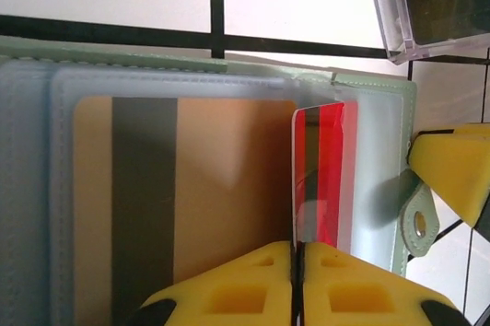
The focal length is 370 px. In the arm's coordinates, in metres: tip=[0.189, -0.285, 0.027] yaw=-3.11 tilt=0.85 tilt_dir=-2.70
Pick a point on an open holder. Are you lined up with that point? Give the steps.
Open holder: pixel (374, 145)
Where the gripper would land if lowered vertically: (271, 246)
Gap right in the image ≈ 0.059 m
Gap up in the image ≈ 0.019 m
Image right, in the arm's axes = (cos(yaw), sin(yaw)) = (cos(-3.11), sin(-3.11)) = (-1.000, -0.032)
Image up, in the arm's axes = (-sin(yaw), cos(yaw)) = (0.032, -1.000)
Move = gap right × image right + gap up × image up = 0.059 × (-1.000, -0.032) + 0.019 × (0.032, -1.000) = (-0.058, -0.021) m
Target = tip + move = (0.189, -0.285) + (-0.058, -0.021) = (0.131, -0.306) m
Distance to move = √((-0.058)² + (-0.021)²) = 0.062 m
Lined up (within 0.02 m)? 0.062 ≥ 0.02, so no
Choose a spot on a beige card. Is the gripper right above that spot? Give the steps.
Beige card: pixel (222, 180)
Where the gripper would land if lowered vertically: (271, 246)
Gap right in the image ≈ -0.015 m
Gap up in the image ≈ 0.022 m
Image right, in the arm's axes = (cos(yaw), sin(yaw)) = (cos(-3.11), sin(-3.11)) = (-1.000, -0.032)
Image up, in the arm's axes = (-sin(yaw), cos(yaw)) = (0.032, -1.000)
Move = gap right × image right + gap up × image up = -0.015 × (-1.000, -0.032) + 0.022 × (0.032, -1.000) = (0.016, -0.022) m
Target = tip + move = (0.189, -0.285) + (0.016, -0.022) = (0.205, -0.307) m
Distance to move = √(0.016² + (-0.022)²) = 0.027 m
Lined up (within 0.02 m)? 0.027 ≥ 0.02, so no
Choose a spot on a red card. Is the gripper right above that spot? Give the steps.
Red card: pixel (323, 171)
Where the gripper would land if lowered vertically: (271, 246)
Gap right in the image ≈ 0.020 m
Gap up in the image ≈ 0.017 m
Image right, in the arm's axes = (cos(yaw), sin(yaw)) = (cos(-3.11), sin(-3.11)) = (-1.000, -0.032)
Image up, in the arm's axes = (-sin(yaw), cos(yaw)) = (0.032, -1.000)
Move = gap right × image right + gap up × image up = 0.020 × (-1.000, -0.032) + 0.017 × (0.032, -1.000) = (-0.019, -0.018) m
Target = tip + move = (0.189, -0.285) + (-0.019, -0.018) = (0.170, -0.303) m
Distance to move = √((-0.019)² + (-0.018)²) = 0.026 m
Lined up (within 0.02 m)? 0.026 ≥ 0.02, so no
